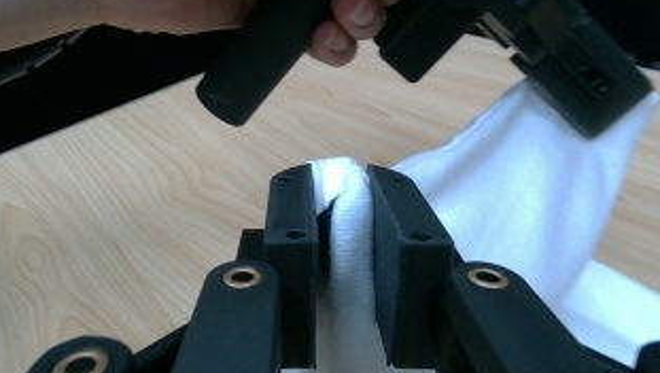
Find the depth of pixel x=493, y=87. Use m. Estimated at 0.417 meters.
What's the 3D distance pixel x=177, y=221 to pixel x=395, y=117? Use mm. Roughly 196 millimeters in a straight line.
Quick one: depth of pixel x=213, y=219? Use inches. Roughly 11.9 inches.
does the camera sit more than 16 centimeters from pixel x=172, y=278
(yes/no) yes
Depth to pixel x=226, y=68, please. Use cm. 16.2 centimeters or so.
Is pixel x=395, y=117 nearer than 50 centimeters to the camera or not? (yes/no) yes
